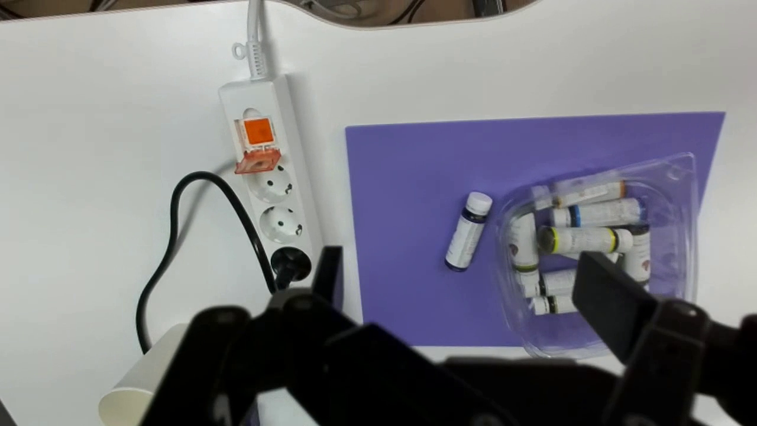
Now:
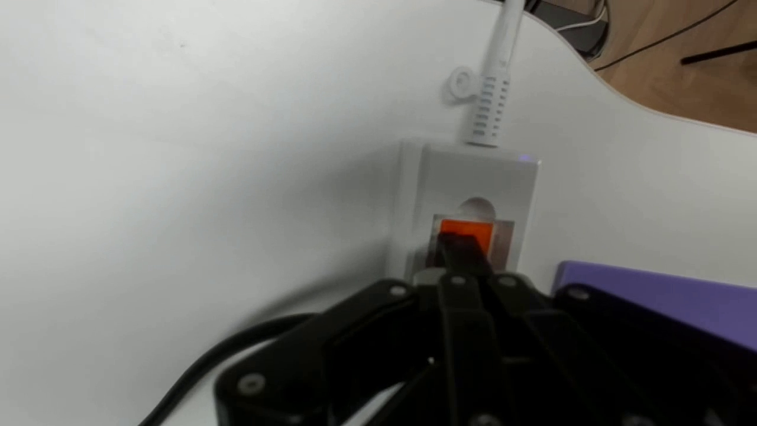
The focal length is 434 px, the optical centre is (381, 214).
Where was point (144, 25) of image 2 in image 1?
[100, 62]
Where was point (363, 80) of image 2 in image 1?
[198, 58]
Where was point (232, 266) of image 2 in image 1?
[179, 162]
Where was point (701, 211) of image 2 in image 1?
[419, 79]
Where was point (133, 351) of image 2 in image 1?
[155, 207]
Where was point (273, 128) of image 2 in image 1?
[169, 93]
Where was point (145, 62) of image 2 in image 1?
[107, 78]
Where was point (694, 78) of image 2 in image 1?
out of view
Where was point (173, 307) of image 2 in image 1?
[163, 185]
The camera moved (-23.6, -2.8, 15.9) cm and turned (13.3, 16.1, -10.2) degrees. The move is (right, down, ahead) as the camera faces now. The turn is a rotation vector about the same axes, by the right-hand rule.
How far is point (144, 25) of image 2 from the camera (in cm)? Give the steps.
In image 1: (100, 62)
Lens distortion: small
Without the rotation = (100, 62) rotated by (-13.3, -16.1, 10.2) degrees = (-52, 79)
Parallax in x = -52 - 144 = -196 px
Pixels from centre = -52 - 381 = -433 px
Depth = (focal length * move right - pixels from centre * move ahead) / parallax = (434 * (-23.6) - (-433) * 15.9) / (-196) = (-10242.4 - (-6884.7)) / (-196) = -3357.7 / (-196) = 17.1 cm
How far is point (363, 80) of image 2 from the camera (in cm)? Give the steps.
In image 1: (198, 58)
Lens distortion: small
Without the rotation = (198, 58) rotated by (-13.3, -16.1, 10.2) degrees = (78, 105)
Parallax in x = 78 - 363 = -285 px
Pixels from centre = 78 - 381 = -303 px
Depth = (focal length * move right - pixels from centre * move ahead) / parallax = (434 * (-23.6) - (-303) * 15.9) / (-285) = (-10242.4 - (-4817.7)) / (-285) = -5424.7 / (-285) = 19.0 cm
